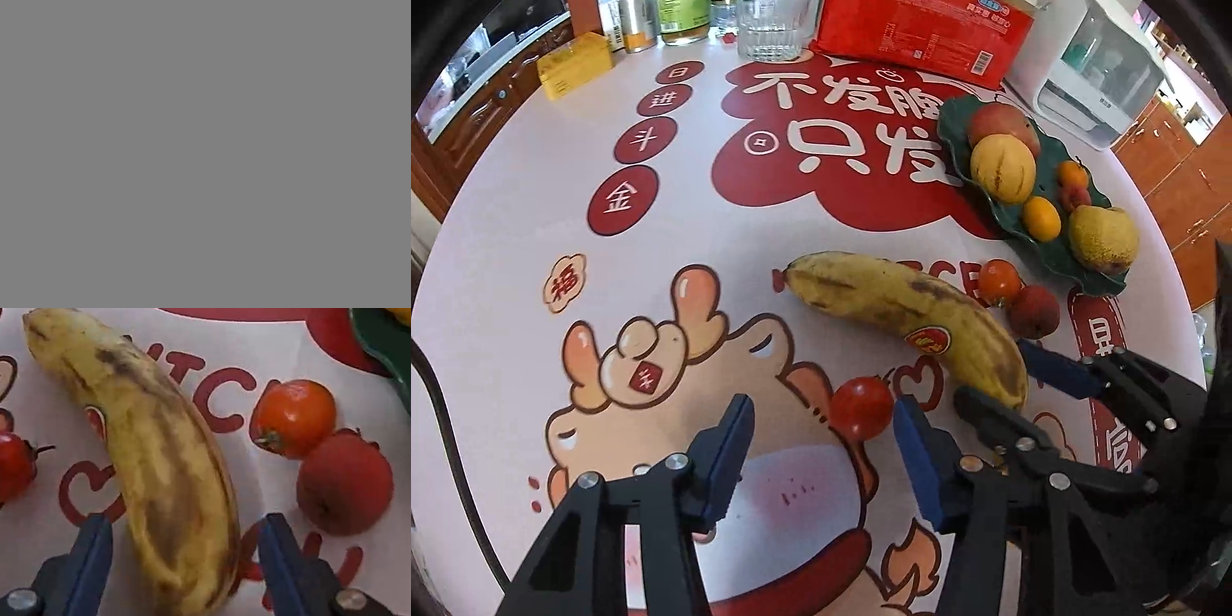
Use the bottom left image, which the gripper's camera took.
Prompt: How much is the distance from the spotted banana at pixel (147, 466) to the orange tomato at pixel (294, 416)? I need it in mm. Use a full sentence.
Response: As the crow flies, the spotted banana at pixel (147, 466) to the orange tomato at pixel (294, 416) is 53 millimetres.

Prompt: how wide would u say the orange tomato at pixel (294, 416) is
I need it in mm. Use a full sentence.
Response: For the orange tomato at pixel (294, 416), the width is 30 millimetres.

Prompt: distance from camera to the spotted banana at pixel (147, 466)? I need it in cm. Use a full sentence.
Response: Looking through the camera, the spotted banana at pixel (147, 466) is about 11.7 centimetres away.

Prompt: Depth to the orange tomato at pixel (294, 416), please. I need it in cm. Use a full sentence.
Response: The orange tomato at pixel (294, 416) sits 13.4 centimetres from the camera.

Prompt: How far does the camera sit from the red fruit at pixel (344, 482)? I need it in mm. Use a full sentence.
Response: The red fruit at pixel (344, 482) lies at roughly 115 millimetres from the camera.

